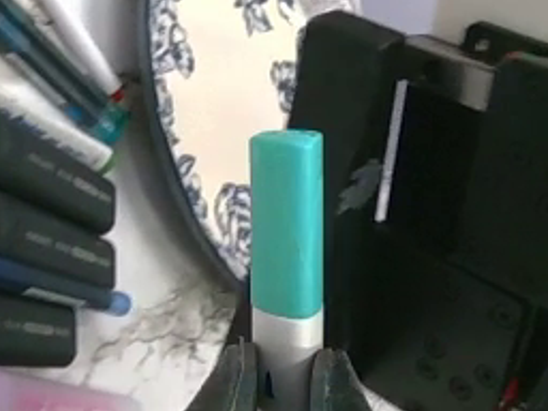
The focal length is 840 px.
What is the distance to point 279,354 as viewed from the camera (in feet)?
0.470

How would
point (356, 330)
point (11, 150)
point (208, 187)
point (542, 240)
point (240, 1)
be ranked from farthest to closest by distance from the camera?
point (240, 1)
point (208, 187)
point (11, 150)
point (356, 330)
point (542, 240)

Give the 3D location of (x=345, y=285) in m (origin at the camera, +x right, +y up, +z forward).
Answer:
(0.016, -0.018, 0.187)

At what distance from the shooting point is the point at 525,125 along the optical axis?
0.522 ft

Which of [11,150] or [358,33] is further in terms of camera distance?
[11,150]

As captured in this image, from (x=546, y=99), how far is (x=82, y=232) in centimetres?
20.0

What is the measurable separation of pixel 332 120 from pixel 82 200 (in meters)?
0.164

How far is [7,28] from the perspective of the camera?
0.998ft

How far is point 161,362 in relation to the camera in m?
0.361

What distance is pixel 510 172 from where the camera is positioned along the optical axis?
164mm

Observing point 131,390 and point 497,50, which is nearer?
point 497,50

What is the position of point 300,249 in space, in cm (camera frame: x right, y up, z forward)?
(0.4, -0.7, 13.7)

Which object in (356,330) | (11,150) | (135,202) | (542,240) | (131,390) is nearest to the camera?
(542,240)

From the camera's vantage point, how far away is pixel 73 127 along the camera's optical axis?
339 millimetres

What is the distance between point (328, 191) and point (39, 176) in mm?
151

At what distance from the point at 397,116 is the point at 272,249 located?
6.0cm

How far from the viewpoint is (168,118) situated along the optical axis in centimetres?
38.8

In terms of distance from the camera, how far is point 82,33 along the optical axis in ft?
1.121

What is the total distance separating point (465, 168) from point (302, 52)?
4.3cm

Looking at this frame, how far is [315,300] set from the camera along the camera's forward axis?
143mm

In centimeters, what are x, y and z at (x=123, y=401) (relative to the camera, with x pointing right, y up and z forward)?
(-5.6, -7.3, 31.3)

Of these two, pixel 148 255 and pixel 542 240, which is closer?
pixel 542 240
